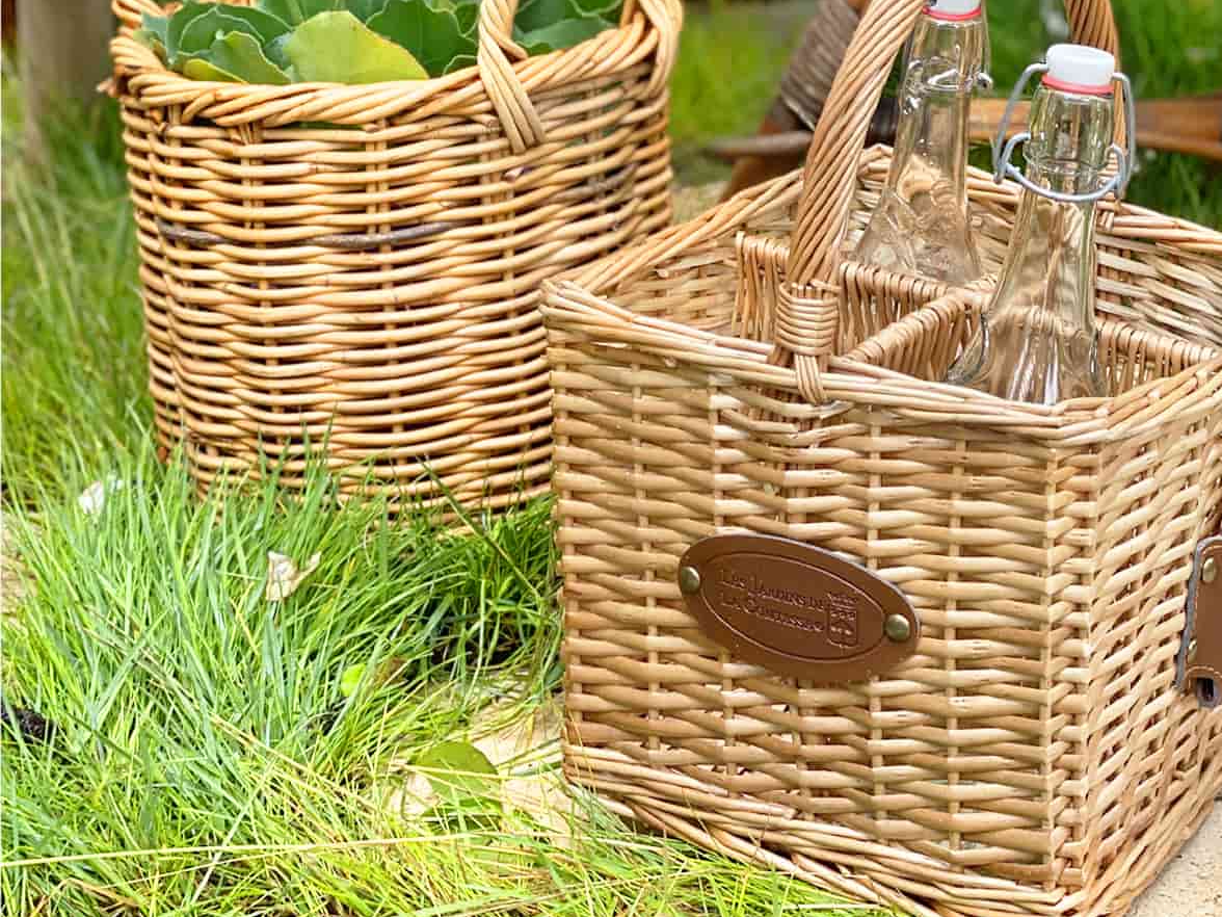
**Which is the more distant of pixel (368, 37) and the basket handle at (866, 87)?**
pixel (368, 37)

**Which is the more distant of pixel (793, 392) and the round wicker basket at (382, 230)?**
round wicker basket at (382, 230)

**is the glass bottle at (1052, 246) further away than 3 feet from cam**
yes

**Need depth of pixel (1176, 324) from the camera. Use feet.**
5.1

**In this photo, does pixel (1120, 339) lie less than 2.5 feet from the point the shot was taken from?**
no

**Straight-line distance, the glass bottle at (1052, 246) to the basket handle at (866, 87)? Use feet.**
0.5

